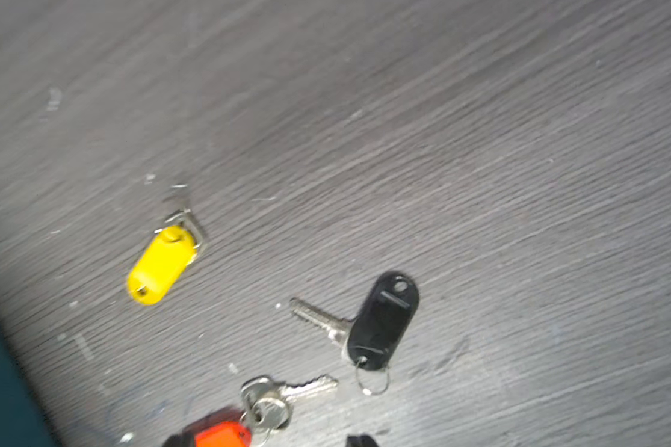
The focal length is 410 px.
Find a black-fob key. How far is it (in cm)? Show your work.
Position in the image: (380, 323)
Endpoints: (358, 366), (405, 275)
Size in pixels = sqrt((405 - 358)^2 + (366 - 275)^2) = 102 px
Physical size: about 5.0 cm
Depth = focal length * physical size / size in pixels = 410 * 5.0 / 102 = 20.1 cm
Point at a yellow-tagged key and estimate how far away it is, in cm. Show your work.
Position in the image: (179, 241)
Endpoints: (132, 296), (196, 221)
Size in pixels = sqrt((196 - 132)^2 + (296 - 221)^2) = 99 px
Physical size: about 5.7 cm
Depth = focal length * physical size / size in pixels = 410 * 5.7 / 99 = 23.6 cm
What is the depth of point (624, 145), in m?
0.177
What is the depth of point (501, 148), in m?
0.188
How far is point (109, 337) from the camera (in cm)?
24.4
